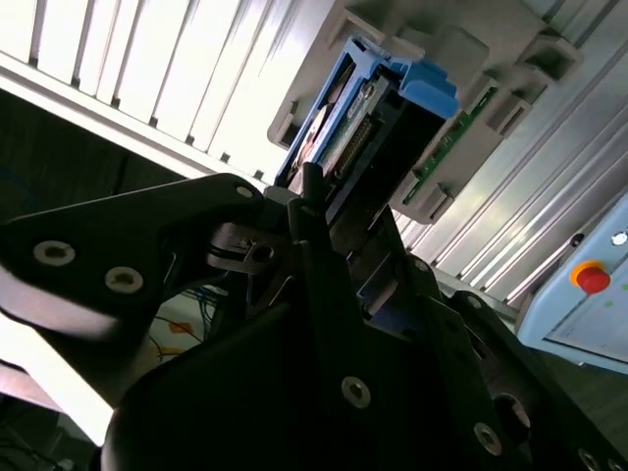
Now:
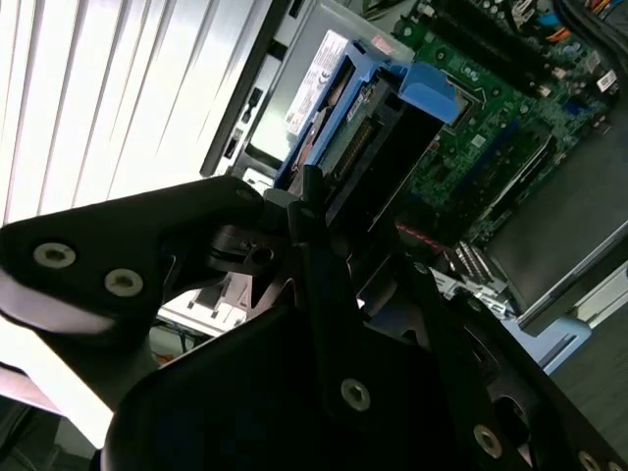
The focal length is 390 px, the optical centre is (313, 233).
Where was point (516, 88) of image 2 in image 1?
out of view
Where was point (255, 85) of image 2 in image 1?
out of view
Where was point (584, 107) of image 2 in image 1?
out of view
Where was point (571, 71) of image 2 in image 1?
out of view
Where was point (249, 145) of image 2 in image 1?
out of view
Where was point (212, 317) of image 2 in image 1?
hidden
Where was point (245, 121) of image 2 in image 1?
out of view
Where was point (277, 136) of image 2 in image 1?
out of view
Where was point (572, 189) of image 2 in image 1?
out of view
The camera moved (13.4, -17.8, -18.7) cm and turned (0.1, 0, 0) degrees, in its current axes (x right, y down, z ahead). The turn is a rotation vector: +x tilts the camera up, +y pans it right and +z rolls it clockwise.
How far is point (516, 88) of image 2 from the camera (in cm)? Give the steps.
Match in image 1: out of view, so can't triangulate
Depth ~ 40.9 cm
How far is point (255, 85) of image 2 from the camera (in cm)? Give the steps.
Match in image 1: out of view, so can't triangulate
Depth ~ 27.5 cm
